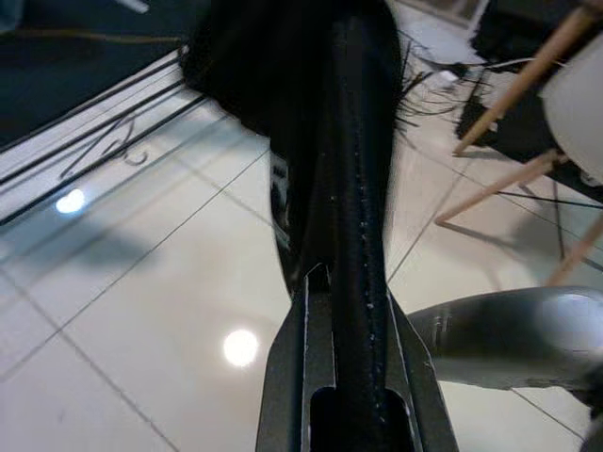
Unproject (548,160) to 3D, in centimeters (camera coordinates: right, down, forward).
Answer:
(57.1, -15.3, 88.7)

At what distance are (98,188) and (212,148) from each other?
13.60 inches

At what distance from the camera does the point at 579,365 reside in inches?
11.80

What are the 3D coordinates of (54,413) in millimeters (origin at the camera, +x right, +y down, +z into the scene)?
(-514, 386, 781)

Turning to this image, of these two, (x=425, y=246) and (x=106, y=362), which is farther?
(x=425, y=246)

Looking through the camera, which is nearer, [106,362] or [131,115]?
[106,362]

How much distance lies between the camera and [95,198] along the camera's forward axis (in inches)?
41.35

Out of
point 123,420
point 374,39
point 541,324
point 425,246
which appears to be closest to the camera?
point 374,39

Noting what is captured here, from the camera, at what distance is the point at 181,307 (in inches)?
35.58

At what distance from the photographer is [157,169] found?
3.688 ft

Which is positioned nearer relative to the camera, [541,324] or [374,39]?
[374,39]

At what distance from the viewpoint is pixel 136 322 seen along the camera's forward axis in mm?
877

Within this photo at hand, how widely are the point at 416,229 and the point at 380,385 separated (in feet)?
3.806

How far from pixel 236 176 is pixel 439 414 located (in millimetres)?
1103

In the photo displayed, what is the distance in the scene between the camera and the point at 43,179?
3.529 feet

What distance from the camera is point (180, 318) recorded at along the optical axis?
0.889 m

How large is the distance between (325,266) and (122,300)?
3.072ft

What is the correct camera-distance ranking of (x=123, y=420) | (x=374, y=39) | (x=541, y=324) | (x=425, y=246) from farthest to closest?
(x=425, y=246) > (x=123, y=420) > (x=541, y=324) > (x=374, y=39)

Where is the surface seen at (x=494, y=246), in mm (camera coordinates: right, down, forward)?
(574, 61, 1152)

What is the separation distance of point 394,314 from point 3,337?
3.443 ft

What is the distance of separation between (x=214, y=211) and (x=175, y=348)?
1.235 feet

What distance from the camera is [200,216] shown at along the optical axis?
1044 mm

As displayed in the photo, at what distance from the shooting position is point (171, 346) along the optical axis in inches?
33.79
